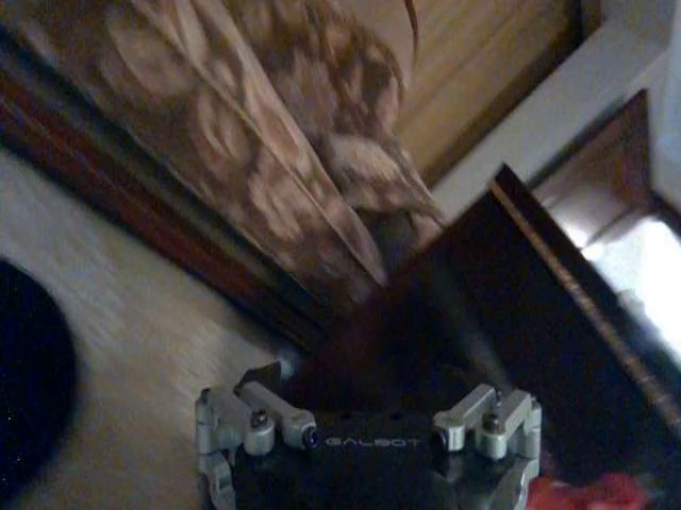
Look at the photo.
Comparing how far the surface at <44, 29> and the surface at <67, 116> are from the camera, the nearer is the surface at <44, 29>.
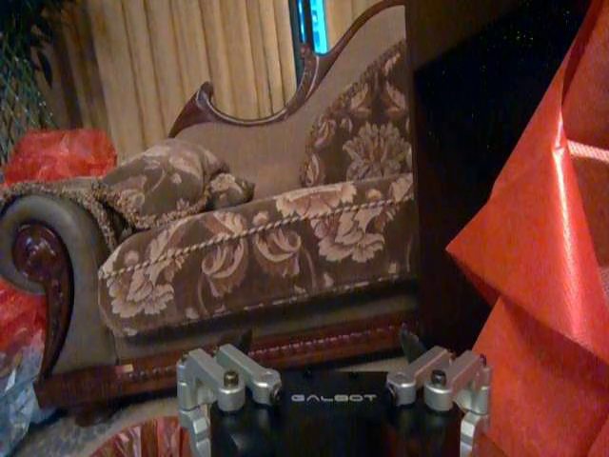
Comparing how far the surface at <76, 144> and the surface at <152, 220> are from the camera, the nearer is the surface at <152, 220>.
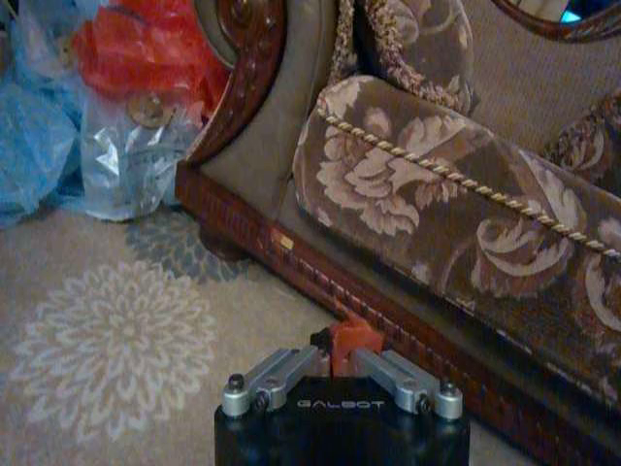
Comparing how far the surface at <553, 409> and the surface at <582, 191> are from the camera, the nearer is the surface at <582, 191>.
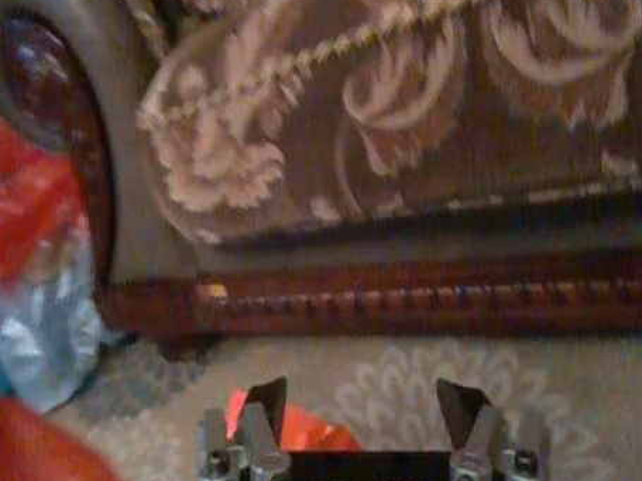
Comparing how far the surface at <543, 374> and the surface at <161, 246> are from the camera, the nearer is the surface at <543, 374>.
